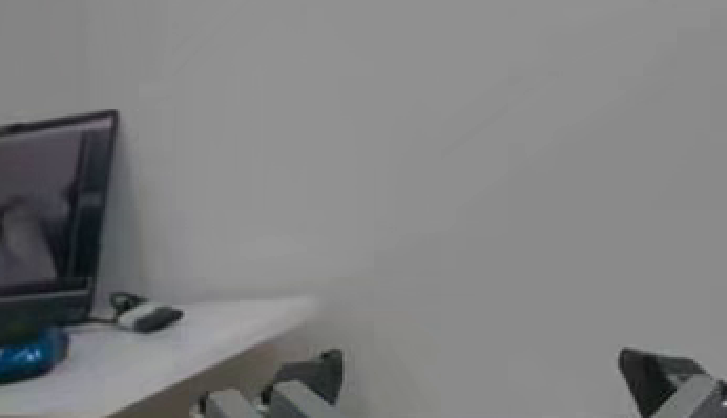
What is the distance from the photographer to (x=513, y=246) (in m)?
0.694

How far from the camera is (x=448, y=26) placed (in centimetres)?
70.5

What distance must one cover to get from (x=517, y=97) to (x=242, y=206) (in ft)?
1.088

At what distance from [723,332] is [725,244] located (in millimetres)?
86

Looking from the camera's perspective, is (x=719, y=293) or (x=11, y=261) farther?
(x=11, y=261)

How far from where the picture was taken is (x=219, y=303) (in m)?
0.784

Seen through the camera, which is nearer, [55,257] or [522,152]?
[522,152]

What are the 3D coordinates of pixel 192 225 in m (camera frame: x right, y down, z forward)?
(-0.194, 0.019, 0.825)

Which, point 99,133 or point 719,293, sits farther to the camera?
point 99,133

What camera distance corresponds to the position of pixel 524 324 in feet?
2.283

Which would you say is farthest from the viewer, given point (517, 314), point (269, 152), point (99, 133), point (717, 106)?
point (99, 133)

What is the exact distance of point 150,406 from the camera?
860 millimetres

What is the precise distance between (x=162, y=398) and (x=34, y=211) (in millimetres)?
263

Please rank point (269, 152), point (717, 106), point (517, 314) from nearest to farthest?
1. point (717, 106)
2. point (517, 314)
3. point (269, 152)

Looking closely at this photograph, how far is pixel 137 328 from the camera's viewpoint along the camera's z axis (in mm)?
652

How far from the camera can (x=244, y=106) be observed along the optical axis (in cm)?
79.4

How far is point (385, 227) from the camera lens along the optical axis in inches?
29.20

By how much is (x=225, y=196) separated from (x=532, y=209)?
0.347 meters

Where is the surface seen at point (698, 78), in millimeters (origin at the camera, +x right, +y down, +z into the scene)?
(318, -124, 620)

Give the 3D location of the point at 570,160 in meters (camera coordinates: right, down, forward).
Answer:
(0.207, -0.048, 0.668)

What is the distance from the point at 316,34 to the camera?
0.758 metres

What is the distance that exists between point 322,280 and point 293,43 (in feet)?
0.859

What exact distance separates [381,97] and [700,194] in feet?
1.107
